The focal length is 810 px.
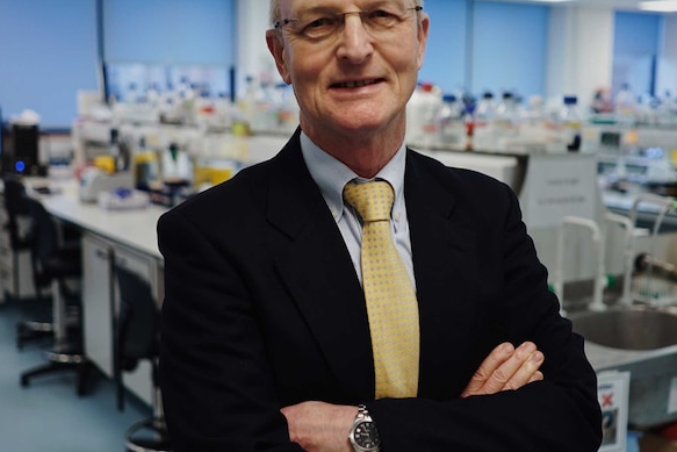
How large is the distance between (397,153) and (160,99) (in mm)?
4852

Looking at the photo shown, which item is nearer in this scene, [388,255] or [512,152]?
[388,255]

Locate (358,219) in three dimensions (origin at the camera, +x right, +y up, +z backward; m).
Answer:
(0.03, 0.01, -1.11)

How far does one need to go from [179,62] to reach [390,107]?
309 inches

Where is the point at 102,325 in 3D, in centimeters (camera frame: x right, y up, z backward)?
(-114, -48, -398)

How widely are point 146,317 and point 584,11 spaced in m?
9.40

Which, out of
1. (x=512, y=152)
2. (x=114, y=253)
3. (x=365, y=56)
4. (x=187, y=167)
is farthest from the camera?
(x=187, y=167)

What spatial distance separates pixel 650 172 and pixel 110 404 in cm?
373

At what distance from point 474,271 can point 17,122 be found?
5.69 metres

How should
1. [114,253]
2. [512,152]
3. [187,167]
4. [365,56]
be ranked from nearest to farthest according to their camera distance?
[365,56]
[512,152]
[114,253]
[187,167]

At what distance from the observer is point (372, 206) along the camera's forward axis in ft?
3.59

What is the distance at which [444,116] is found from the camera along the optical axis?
2704 millimetres

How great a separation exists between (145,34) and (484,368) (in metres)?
7.84

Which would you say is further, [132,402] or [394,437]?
[132,402]

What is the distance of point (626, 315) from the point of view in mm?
2350

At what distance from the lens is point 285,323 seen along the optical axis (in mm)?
1003

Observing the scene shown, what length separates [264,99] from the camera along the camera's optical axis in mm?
4270

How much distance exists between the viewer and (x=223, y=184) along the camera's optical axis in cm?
110

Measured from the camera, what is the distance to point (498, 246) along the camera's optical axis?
1.15 meters

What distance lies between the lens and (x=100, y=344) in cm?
404

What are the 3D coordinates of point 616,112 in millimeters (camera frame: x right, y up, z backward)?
(2126, 872, -6159)

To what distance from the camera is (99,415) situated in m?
3.81

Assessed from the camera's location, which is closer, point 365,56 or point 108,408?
point 365,56
